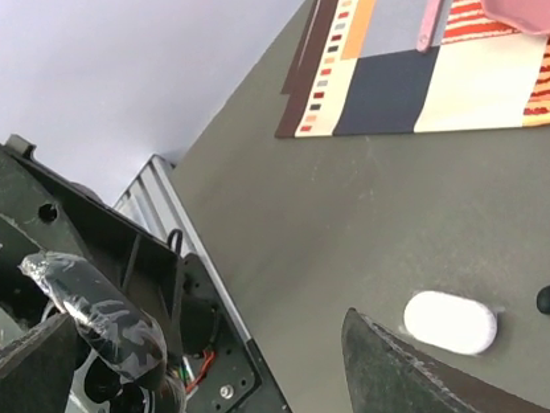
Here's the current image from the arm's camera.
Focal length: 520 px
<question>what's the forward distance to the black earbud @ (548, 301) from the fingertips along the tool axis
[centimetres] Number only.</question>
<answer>11.5</answer>
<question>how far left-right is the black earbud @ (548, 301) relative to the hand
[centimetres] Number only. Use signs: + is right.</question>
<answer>22.2</answer>
